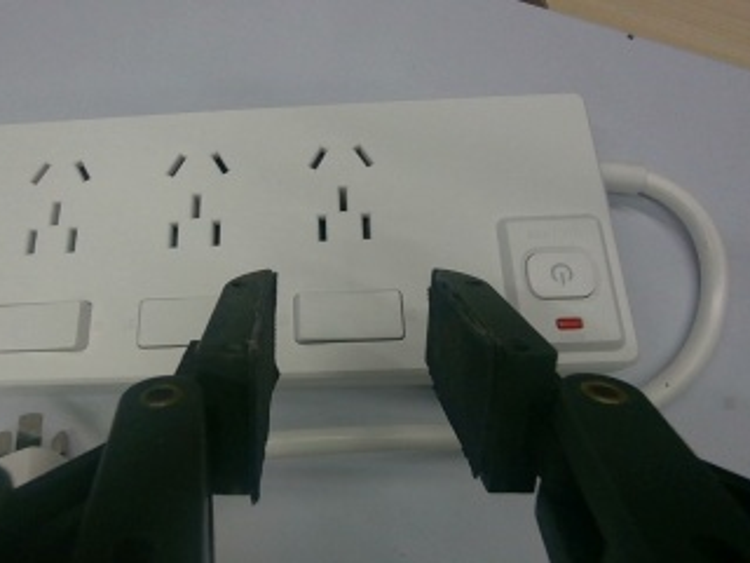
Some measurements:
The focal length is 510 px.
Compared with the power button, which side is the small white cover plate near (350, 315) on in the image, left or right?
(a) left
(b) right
(a) left

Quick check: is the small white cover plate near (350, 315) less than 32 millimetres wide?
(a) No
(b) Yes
(b) Yes

